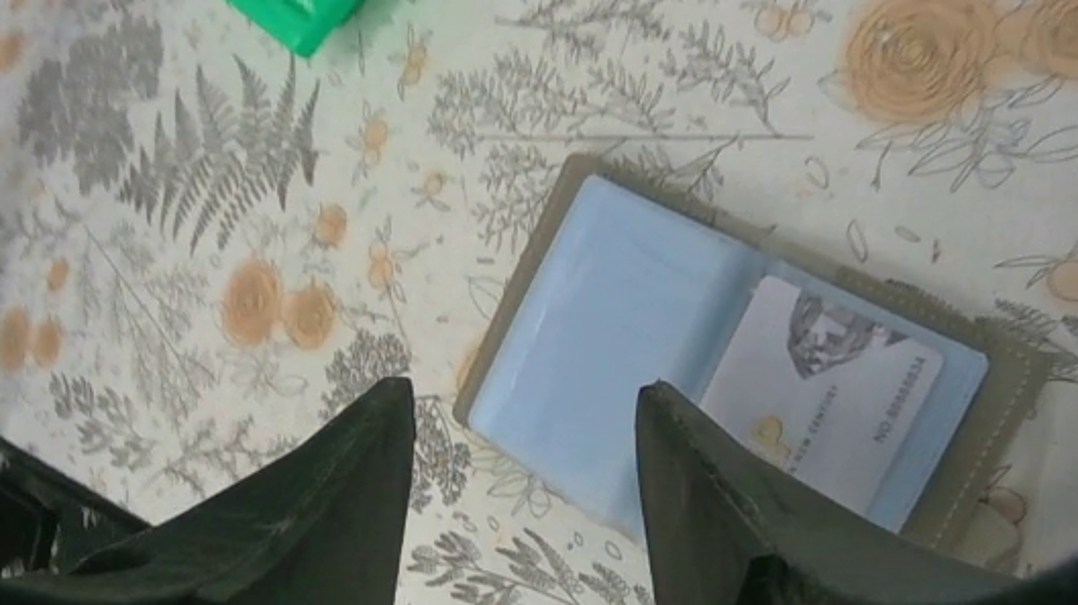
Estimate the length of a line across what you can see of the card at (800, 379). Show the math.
Physical size ~ 5.4 cm
Opposite edges: (730, 342), (910, 437)
Apparent size = sqrt((910 - 730)**2 + (437 - 342)**2) = 204 px
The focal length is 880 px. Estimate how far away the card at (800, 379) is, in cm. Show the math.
Depth = focal length * physical size / apparent size = 880 * 5.4 / 204 = 23.3 cm
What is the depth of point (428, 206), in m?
0.350
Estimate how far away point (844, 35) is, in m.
0.267
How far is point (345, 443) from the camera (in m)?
0.110
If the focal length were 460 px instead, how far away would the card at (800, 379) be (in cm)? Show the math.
Depth = focal length * physical size / apparent size = 460 * 5.4 / 204 = 12.2 cm
